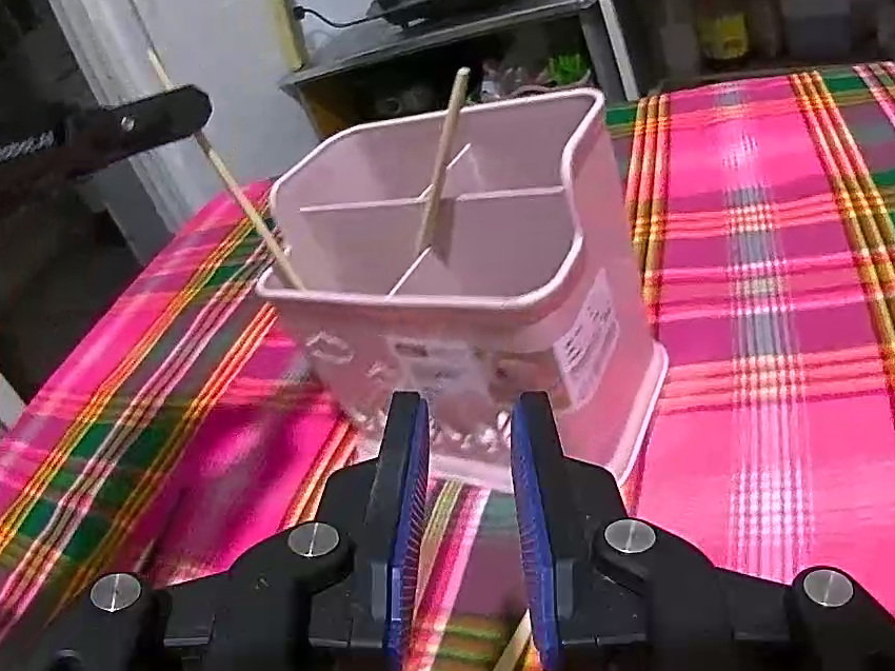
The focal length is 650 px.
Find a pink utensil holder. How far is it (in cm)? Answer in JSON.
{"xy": [495, 340], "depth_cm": 21.9}
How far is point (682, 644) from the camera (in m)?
0.06
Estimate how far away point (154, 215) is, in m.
1.90
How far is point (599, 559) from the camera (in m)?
0.07
